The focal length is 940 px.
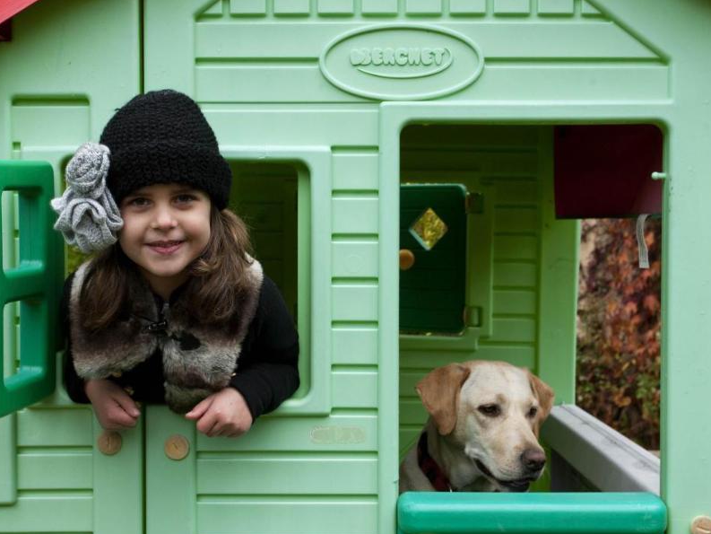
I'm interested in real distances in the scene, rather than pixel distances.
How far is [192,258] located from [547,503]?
44.0 inches

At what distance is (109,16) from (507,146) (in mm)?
2052

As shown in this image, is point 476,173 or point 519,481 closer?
point 519,481

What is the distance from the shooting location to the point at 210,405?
7.57ft

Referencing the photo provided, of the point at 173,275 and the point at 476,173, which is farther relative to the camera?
the point at 476,173

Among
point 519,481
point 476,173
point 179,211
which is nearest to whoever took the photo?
point 179,211

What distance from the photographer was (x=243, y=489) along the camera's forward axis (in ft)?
8.22

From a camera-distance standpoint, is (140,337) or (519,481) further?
(519,481)

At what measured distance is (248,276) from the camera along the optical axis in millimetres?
2442

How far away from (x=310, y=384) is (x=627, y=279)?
254 inches

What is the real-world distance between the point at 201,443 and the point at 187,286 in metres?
0.44

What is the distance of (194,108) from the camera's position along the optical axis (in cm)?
228

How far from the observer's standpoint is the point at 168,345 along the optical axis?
234 cm

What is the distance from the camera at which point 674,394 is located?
2.50 meters

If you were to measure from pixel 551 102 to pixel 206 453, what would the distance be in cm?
130

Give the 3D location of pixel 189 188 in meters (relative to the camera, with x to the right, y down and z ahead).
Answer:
(-0.40, -0.19, 2.26)

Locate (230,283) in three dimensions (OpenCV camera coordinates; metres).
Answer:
(-0.31, 0.04, 2.35)

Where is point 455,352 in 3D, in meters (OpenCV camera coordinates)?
(0.42, 0.36, 4.02)

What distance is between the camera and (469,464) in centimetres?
311

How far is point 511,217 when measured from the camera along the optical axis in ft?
13.2

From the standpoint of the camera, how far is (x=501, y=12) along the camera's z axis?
8.06 feet

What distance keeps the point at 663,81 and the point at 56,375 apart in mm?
1779

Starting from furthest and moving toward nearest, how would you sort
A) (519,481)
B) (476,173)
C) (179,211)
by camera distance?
(476,173)
(519,481)
(179,211)
